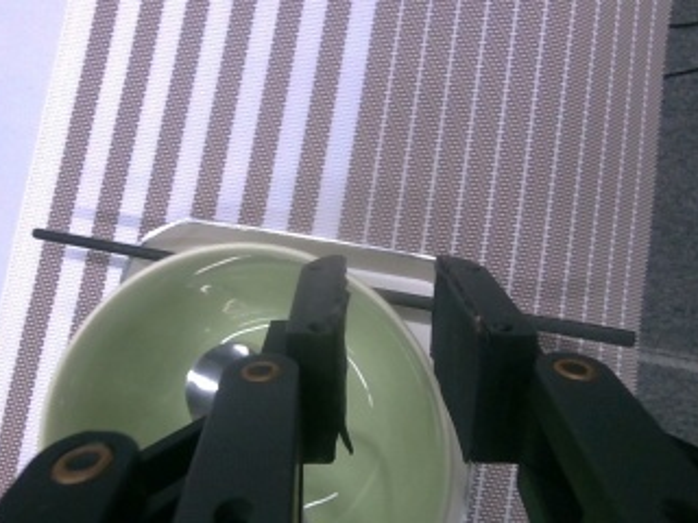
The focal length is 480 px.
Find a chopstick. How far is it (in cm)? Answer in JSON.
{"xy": [576, 330], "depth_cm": 17.3}
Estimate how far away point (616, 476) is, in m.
0.05
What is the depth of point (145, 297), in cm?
15.1
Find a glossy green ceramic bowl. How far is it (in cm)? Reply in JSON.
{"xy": [203, 299], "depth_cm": 17.0}
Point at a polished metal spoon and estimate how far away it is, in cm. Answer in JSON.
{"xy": [203, 375], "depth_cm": 18.8}
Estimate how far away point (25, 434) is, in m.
0.21
